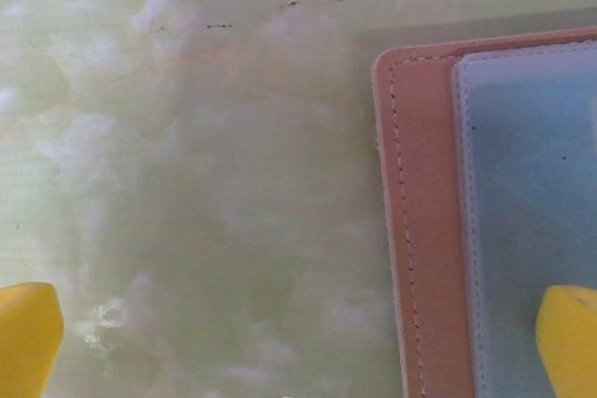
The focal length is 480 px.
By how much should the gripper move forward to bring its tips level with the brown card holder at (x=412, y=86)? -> About 23 millimetres
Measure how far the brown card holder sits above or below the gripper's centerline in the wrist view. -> Up 32 millimetres
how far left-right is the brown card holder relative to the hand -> Right 23 millimetres
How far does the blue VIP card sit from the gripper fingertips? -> About 61 millimetres
